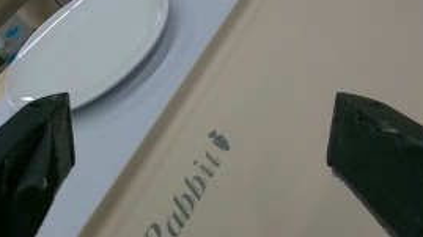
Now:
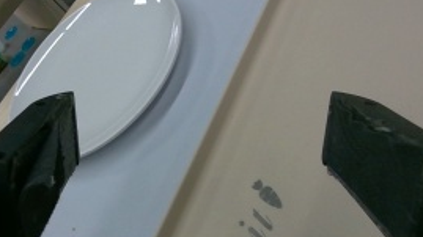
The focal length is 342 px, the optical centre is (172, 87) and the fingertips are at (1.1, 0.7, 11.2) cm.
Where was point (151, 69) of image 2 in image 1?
[136, 45]
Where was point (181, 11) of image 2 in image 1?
[170, 1]
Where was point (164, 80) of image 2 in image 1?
[145, 54]
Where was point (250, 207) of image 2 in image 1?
[204, 150]
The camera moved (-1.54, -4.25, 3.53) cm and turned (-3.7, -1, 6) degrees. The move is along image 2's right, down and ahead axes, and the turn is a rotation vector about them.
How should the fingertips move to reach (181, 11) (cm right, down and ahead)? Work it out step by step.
Same point in image 1: (170, 1)
Lens distortion: small
With the camera's turn undone = (170, 1) rotated by (3.7, 1, -6) degrees = (166, -22)
Parallax in y = -22 - 11 = -33 px
Pixels from centre = -22 - 87 = -109 px
Depth = (focal length * move down - pixels from centre * move ahead) / parallax = (342 * (-4.25) - (-109) * 3.53) / (-33) = (-1453.5 - (-384.77)) / (-33) = -1068.73 / (-33) = 32.4 cm
Right of the camera = (x - centre x) * depth / focal length = (181 - 172) * 32.4 / 342 = 0.9 cm
Down from the camera = (y - centre y) * depth / focal length = (11 - 87) * 32.4 / 342 = -7.2 cm
From the fingertips = (right, down, depth) - fingertips = (0.9, -7.2, 32.4) - (1.1, 0.7, 11.2) = (-0.2, -7.9, 21.2) cm
Is that point where the fingertips would close? no
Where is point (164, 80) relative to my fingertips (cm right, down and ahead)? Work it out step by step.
Same point in image 1: (145, 54)
Lens distortion: small
With the camera's turn undone = (145, 54) rotated by (3.7, 1, -6) degrees = (146, 34)
Parallax in y = 34 - 80 = -46 px
Pixels from centre = 34 - 87 = -53 px
Depth = (focal length * move down - pixels from centre * move ahead) / parallax = (342 * (-4.25) - (-53) * 3.53) / (-46) = (-1453.5 - (-187.09)) / (-46) = -1266.41 / (-46) = 27.5 cm
Right of the camera = (x - centre x) * depth / focal length = (164 - 172) * 27.5 / 342 = -0.6 cm
Down from the camera = (y - centre y) * depth / focal length = (80 - 87) * 27.5 / 342 = -0.6 cm
From the fingertips = (right, down, depth) - fingertips = (-0.6, -0.6, 27.5) - (1.1, 0.7, 11.2) = (-1.7, -1.3, 16.3) cm
Is that point where the fingertips would close? no
